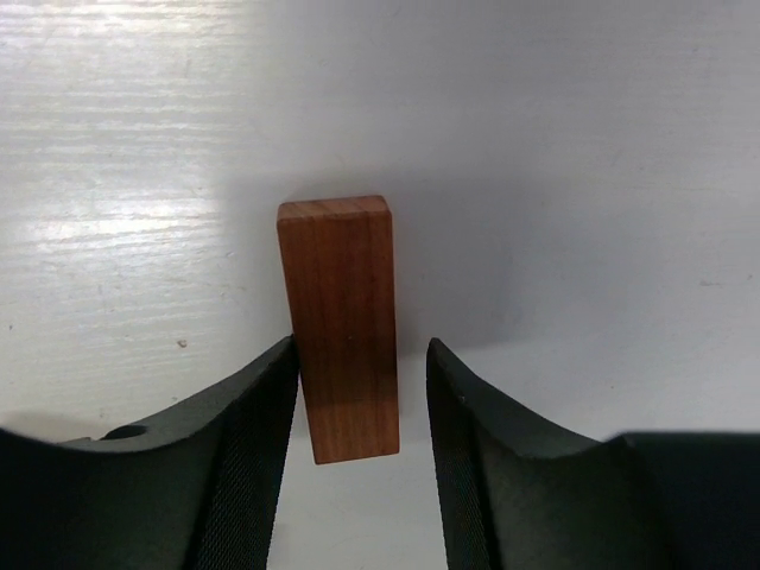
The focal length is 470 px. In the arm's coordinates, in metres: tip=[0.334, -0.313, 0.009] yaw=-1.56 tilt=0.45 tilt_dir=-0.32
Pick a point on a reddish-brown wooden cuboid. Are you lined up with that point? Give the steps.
Reddish-brown wooden cuboid: pixel (342, 321)
Where the gripper would land: (359, 343)
Gap right in the image ≈ -0.006 m
Gap up in the image ≈ 0.016 m
Image right, in the arm's axes = (cos(yaw), sin(yaw)) = (cos(-1.56), sin(-1.56)) = (0.011, -1.000)
Image up, in the arm's axes = (-sin(yaw), cos(yaw)) = (1.000, 0.011)
Move = gap right * image right + gap up * image up = -0.006 * (0.011, -1.000) + 0.016 * (1.000, 0.011) = (0.016, 0.006) m
New position = tip + move = (0.334, -0.313) + (0.016, 0.006) = (0.350, -0.307) m
Length of the move = sqrt(0.016^2 + 0.006^2) = 0.017 m
Lined up (within 0.02 m)? 0.017 < 0.02, so yes
